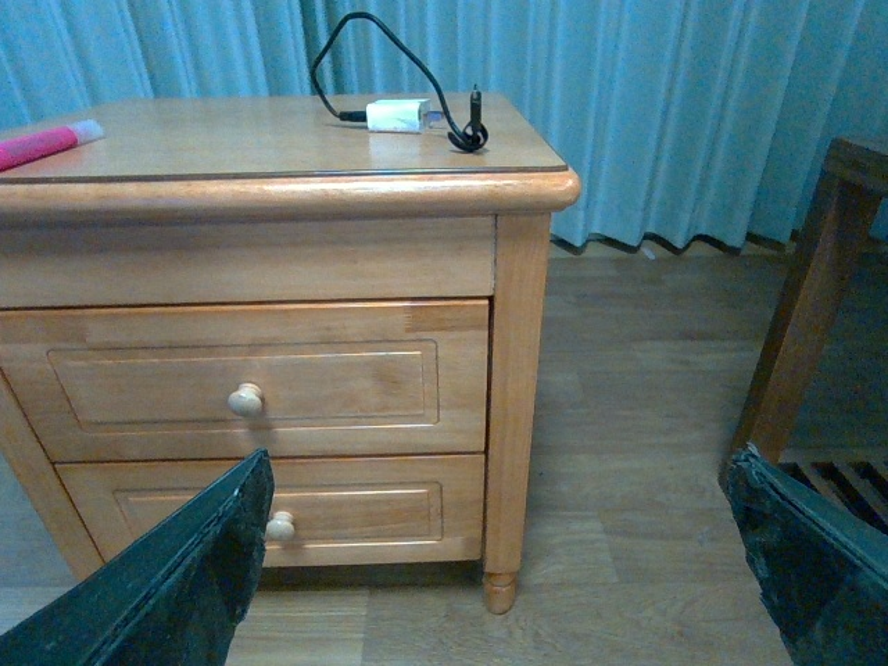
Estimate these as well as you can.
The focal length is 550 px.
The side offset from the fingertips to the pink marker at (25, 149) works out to 30 cm left.
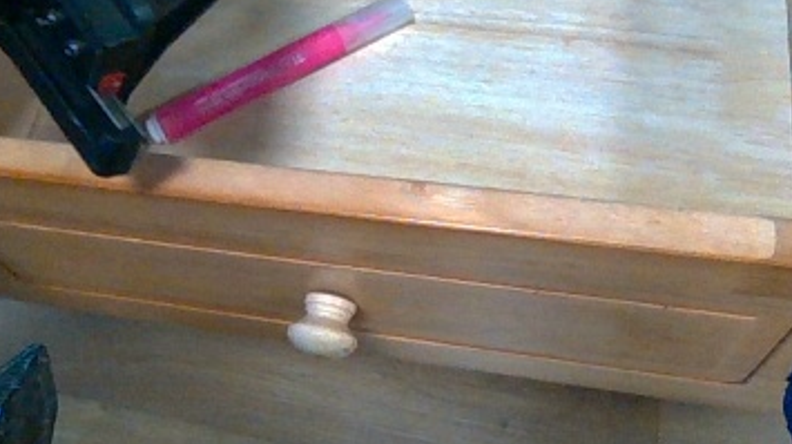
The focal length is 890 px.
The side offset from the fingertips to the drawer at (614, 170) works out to 11 cm right.
